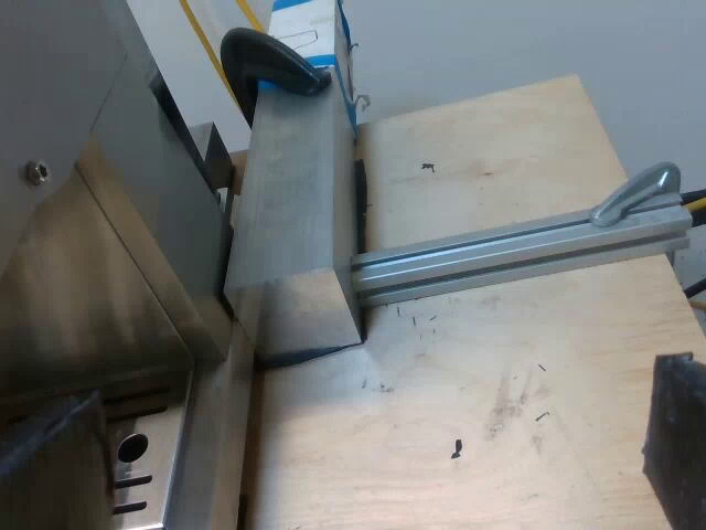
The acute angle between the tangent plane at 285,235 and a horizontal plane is 1°.
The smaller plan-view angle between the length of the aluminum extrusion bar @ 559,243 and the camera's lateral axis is 1°.
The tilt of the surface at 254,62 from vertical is 3°.
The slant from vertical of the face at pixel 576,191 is 90°.
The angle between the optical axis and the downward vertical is 49°.
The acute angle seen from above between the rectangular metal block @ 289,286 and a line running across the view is 90°.
